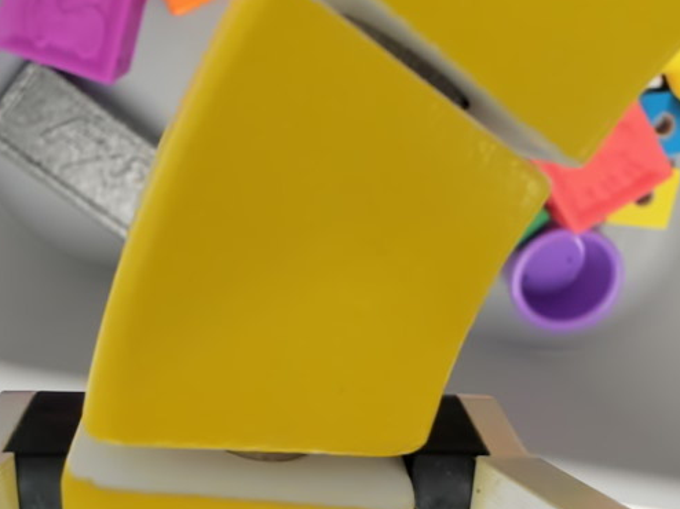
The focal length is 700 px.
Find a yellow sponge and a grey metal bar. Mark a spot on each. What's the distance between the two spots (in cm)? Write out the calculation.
Yellow sponge: at (300, 248), depth ≈ 7.5 cm
Grey metal bar: at (70, 147), depth ≈ 35.7 cm
Offset across the image ≈ 11.6 cm
Depth offset = 35.7 − 7.5 = 28.2 cm
Straight-line distance = √(offset across the image² + depth offset²) = √(11.6² + 28.2²) = 30.5 cm
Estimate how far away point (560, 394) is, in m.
0.375
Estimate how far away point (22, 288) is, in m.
0.349
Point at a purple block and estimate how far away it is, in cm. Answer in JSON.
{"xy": [70, 3], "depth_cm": 31.5}
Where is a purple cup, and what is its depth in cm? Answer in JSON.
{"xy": [569, 279], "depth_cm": 40.8}
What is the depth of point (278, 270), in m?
0.076
